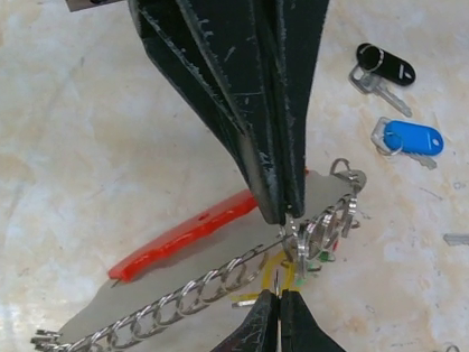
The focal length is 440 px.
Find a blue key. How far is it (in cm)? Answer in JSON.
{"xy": [407, 137], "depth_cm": 30.4}
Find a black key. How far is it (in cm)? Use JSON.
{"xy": [373, 58], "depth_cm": 30.8}
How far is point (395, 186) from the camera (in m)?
0.300
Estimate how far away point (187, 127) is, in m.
0.265
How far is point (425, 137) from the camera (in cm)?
31.0
